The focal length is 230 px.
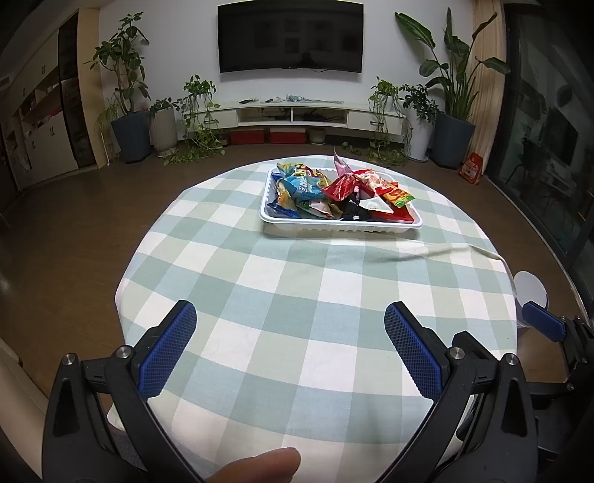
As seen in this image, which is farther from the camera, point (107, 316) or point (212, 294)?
point (107, 316)

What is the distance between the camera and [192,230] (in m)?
0.370

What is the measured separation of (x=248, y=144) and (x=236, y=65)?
2.693 feet

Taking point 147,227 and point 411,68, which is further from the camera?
point 411,68

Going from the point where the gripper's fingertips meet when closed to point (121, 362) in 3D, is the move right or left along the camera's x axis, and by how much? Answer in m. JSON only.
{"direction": "left", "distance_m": 0.059}

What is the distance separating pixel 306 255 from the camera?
0.330 metres

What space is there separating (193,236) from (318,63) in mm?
2106

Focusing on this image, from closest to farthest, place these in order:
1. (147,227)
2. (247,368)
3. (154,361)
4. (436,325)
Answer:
(154,361), (247,368), (436,325), (147,227)

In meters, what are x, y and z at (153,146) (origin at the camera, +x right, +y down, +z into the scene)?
(-1.400, -0.954, 1.928)

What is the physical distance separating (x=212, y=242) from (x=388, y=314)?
11.77 inches

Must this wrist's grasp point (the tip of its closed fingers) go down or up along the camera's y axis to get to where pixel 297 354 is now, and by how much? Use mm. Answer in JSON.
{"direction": "down", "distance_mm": 86}

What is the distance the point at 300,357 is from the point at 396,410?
11.9cm

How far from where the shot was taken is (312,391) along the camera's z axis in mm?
187

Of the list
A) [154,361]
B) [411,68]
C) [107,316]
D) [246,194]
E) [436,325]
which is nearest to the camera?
[154,361]

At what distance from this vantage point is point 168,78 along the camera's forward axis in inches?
65.60

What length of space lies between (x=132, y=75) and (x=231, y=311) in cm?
261.2

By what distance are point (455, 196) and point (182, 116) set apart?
2506 mm

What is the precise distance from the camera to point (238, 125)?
6.065 ft

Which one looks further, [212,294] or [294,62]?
[294,62]

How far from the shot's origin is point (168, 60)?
1.526 m

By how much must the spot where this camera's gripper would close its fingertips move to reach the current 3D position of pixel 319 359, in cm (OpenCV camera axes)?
(3.1, 9.0, 8.3)

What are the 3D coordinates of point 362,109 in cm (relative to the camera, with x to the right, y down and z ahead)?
(63.2, -112.1, 169.4)

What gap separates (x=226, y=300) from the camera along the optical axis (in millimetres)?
270

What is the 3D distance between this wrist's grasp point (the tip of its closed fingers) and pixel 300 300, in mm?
147

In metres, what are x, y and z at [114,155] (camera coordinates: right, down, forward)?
(-2.173, -1.030, 2.099)

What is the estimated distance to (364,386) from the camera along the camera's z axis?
0.613 feet

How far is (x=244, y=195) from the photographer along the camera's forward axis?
45.7 cm
